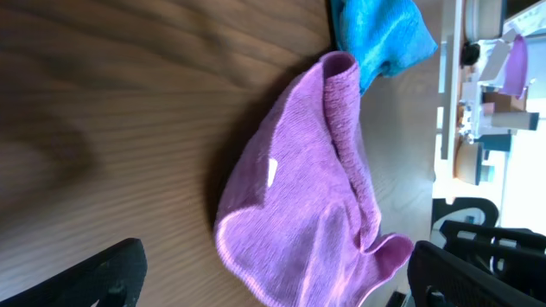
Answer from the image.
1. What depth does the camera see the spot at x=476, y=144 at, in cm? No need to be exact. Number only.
102
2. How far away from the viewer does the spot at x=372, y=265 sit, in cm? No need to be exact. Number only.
36
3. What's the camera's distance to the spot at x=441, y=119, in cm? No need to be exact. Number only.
100
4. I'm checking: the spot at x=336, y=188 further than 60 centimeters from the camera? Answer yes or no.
No
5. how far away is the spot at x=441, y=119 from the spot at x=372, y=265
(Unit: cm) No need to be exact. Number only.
85
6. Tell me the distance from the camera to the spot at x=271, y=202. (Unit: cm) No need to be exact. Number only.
21
